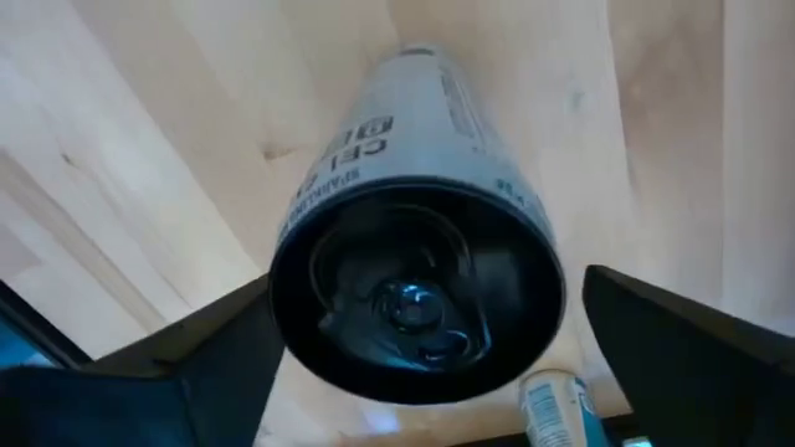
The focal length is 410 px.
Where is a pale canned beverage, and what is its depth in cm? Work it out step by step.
Position in the image: (562, 420)
Endpoints: (522, 408), (593, 408)
Apparent span = 593 - 522 = 71 px
True span: about 4.7 cm
Depth = focal length * true span / apparent span = 410 * 4.7 / 71 = 27.1 cm
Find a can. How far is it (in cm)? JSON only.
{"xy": [417, 277], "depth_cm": 8.3}
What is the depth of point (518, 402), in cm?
32.4
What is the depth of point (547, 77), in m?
0.195
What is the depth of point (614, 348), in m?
0.093
